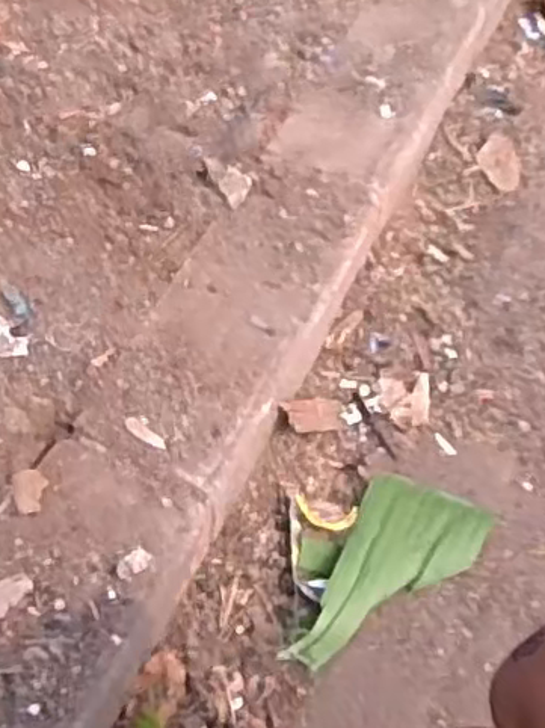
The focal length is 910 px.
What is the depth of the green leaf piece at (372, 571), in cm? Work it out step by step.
Edge pixels: (278, 656), (489, 514)
Physical size ~ 23.5 cm
Size in pixels = sqrt((489 - 278)**2 + (656 - 514)**2) = 254 px
Depth = focal length * physical size / size in pixels = 910 * 23.5 / 254 = 84.2 cm
